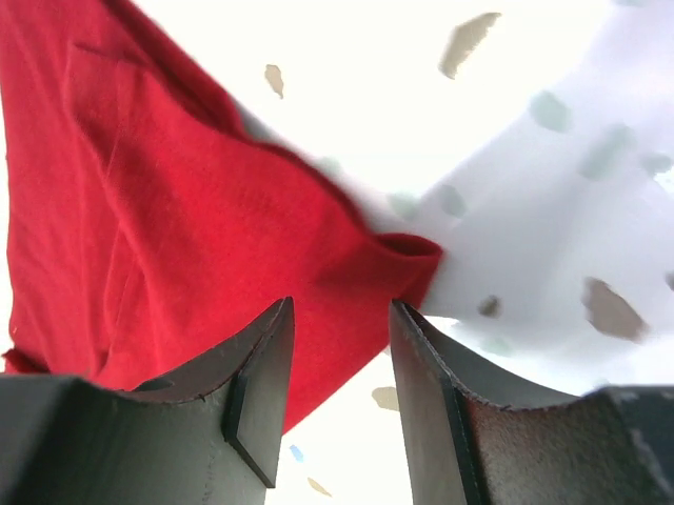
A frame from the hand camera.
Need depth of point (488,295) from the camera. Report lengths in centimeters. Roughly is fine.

13 cm.

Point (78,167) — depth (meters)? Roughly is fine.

About 0.21 m from the camera.

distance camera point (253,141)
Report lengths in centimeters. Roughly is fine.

Roughly 15 cm from the viewpoint.

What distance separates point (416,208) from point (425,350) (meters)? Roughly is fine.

approx 0.05 m

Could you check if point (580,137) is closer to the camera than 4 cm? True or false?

False

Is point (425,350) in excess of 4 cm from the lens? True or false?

True

